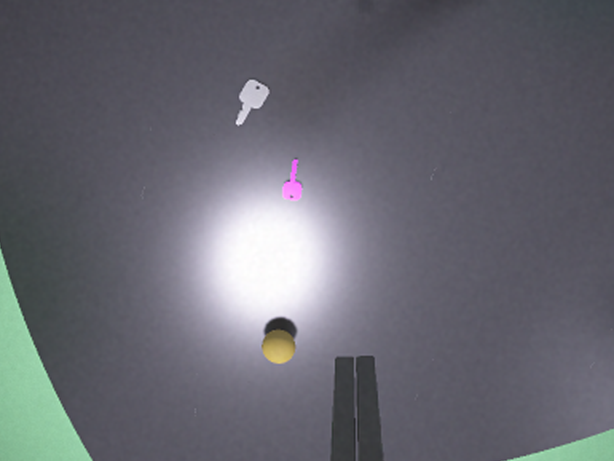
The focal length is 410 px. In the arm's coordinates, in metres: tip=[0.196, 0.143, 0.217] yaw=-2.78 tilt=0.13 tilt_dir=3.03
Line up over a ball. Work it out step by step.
Ball: at (278, 346)
Where the gripper would land: (316, 181)
Error right in the picture ≈ -0.057 m
Error up in the picture ≈ -0.175 m
Picture right, in the arm's axes = (cos(yaw), sin(yaw)) = (cos(-2.78), sin(-2.78)) = (-0.935, -0.354)
Picture up, in the arm's axes = (-sin(yaw), cos(yaw)) = (0.354, -0.935)
Move = error right × picture right + error up × picture up = -0.057 × (-0.935, -0.354) + (-0.175) × (0.354, -0.935) = (-0.009, 0.184) m
Goal = tip + move = (0.196, 0.143) + (-0.009, 0.184) = (0.187, 0.327) m
Distance to move = √((-0.009)² + 0.184²) = 0.184 m
Lined up to begin with (within 0.02 m)? 0.184 ≥ 0.02, so no
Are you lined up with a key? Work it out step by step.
Key: at (292, 185)
Where the gripper would land: (316, 181)
Error right in the picture ≈ -0.025 m
Error up in the picture ≈ -0.002 m
Picture right, in the arm's axes = (cos(yaw), sin(yaw)) = (cos(-2.78), sin(-2.78)) = (-0.935, -0.354)
Picture up, in the arm's axes = (-sin(yaw), cos(yaw)) = (0.354, -0.935)
Move = error right × picture right + error up × picture up = -0.025 × (-0.935, -0.354) + (-0.002) × (0.354, -0.935) = (0.023, 0.011) m
Goal = tip + move = (0.196, 0.143) + (0.023, 0.011) = (0.219, 0.154) m
Distance to move = √(0.023² + 0.011²) = 0.025 m
Lined up (within 0.02 m)? 0.025 ≥ 0.02, so no
